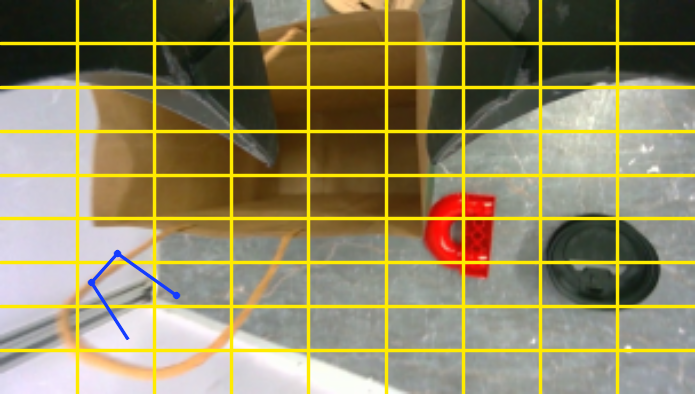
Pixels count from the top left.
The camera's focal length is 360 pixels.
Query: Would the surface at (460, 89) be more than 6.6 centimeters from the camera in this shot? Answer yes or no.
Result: yes
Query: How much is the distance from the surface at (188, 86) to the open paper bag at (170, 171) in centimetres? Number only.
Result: 24.0
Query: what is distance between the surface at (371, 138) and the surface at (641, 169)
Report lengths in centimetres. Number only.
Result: 29.8
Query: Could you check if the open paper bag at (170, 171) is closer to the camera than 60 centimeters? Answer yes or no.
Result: yes
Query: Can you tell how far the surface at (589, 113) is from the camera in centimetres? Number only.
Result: 38.7
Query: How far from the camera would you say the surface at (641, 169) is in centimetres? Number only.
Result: 38.0
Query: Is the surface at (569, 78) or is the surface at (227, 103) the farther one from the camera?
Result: surface at (227, 103)
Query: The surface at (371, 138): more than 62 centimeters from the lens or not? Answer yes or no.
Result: no
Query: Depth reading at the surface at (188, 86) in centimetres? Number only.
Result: 7.1
